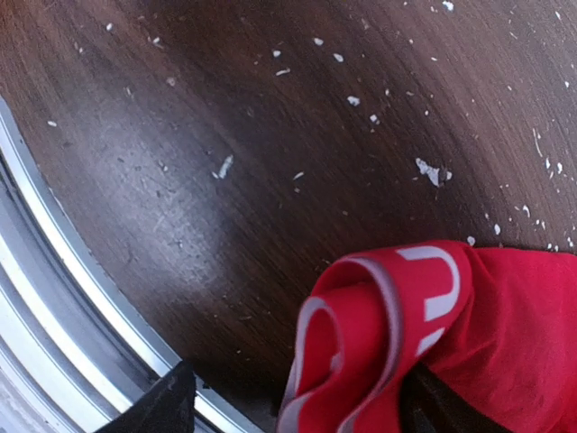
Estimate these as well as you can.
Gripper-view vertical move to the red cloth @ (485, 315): Up
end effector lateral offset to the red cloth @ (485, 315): 0.059 m right
